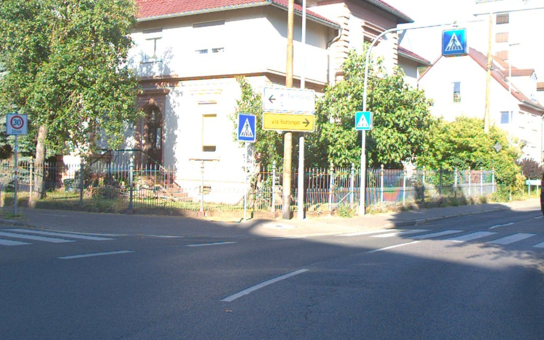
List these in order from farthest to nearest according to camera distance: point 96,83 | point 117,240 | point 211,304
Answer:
point 96,83
point 117,240
point 211,304

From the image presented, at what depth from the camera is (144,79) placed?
2868cm

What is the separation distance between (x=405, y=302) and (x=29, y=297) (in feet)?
14.6

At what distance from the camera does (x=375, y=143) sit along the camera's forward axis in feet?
83.3

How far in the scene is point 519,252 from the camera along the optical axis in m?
13.6

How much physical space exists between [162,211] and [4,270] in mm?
10523

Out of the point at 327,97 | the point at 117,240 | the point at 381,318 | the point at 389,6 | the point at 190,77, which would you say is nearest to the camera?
the point at 381,318

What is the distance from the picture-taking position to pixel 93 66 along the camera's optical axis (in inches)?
891

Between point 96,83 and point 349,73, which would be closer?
point 96,83

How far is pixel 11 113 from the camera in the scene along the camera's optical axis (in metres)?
23.6

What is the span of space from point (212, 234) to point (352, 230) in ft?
14.7

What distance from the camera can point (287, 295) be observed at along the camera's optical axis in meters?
8.42

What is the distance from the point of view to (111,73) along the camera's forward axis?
25.6 meters

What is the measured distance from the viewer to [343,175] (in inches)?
953

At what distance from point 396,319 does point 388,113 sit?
20.2m

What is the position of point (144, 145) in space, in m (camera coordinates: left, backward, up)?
(5.48, -29.35, 1.02)

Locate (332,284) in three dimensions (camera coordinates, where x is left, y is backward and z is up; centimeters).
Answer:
(-84, -938, -151)

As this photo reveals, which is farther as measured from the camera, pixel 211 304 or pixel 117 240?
pixel 117 240

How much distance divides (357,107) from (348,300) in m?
19.1

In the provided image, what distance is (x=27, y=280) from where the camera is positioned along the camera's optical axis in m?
9.33

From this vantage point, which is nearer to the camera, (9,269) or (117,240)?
(9,269)

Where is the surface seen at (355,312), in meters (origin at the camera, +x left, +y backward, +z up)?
(-0.92, -7.44, -1.49)

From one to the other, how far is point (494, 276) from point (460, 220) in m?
14.3
